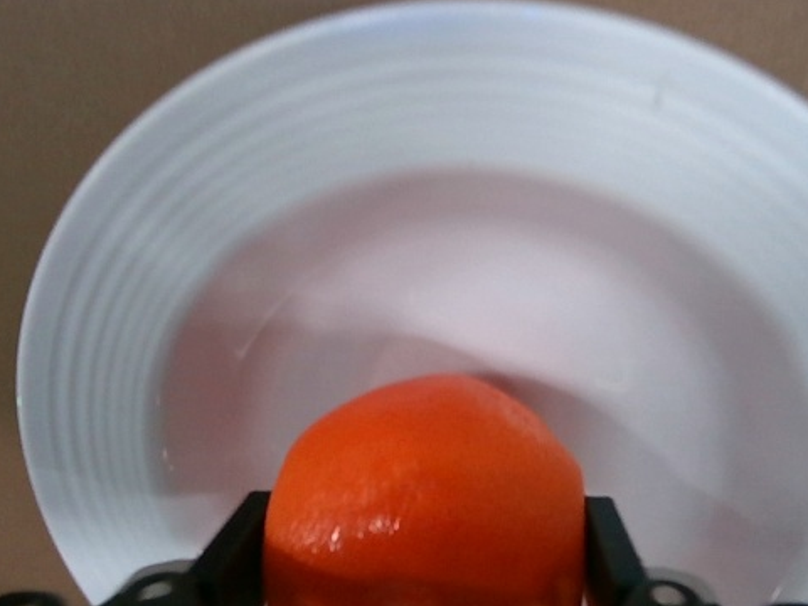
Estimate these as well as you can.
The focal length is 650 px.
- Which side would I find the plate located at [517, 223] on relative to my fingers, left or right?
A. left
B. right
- B. right
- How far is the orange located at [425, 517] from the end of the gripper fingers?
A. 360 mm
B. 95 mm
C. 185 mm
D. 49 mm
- D. 49 mm
